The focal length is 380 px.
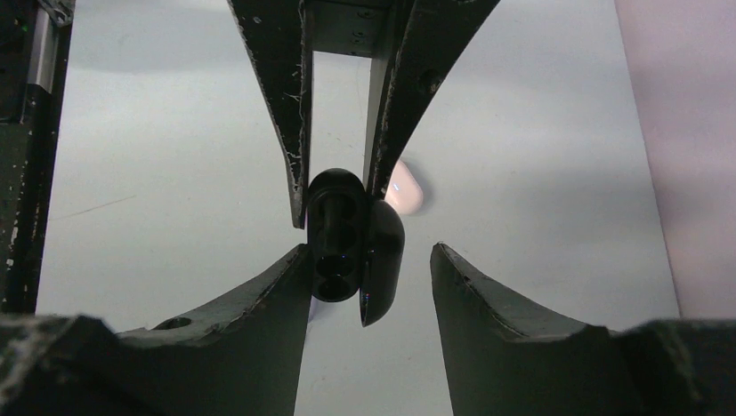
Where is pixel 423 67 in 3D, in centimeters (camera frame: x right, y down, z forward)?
(1.7, -4.2, 11.5)

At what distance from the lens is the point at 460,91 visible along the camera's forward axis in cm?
47.9

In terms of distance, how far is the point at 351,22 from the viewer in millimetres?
141

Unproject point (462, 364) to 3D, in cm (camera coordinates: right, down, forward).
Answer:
(2.4, 3.9, 9.5)

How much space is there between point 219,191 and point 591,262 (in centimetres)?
44.1

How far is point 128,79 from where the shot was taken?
0.400 meters

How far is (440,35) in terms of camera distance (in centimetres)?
10.5

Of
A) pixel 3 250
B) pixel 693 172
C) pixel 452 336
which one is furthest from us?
pixel 693 172

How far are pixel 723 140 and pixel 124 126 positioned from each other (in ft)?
2.162

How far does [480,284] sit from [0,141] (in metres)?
0.465

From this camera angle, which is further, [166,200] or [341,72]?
[341,72]

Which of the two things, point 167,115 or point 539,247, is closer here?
point 167,115

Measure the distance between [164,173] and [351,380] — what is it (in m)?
0.281

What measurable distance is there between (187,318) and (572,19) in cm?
64.4

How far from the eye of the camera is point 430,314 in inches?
16.18

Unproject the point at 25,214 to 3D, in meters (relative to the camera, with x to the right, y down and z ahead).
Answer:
(-0.319, 0.006, 0.357)

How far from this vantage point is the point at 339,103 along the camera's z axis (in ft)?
1.448

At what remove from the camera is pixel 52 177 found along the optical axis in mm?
368

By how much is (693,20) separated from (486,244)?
0.381 meters

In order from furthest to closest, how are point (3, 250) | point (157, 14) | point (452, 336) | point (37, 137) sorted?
point (157, 14)
point (37, 137)
point (3, 250)
point (452, 336)

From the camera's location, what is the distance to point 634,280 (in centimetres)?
47.0

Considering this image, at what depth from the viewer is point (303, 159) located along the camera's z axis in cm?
14.1

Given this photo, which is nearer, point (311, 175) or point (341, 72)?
point (311, 175)
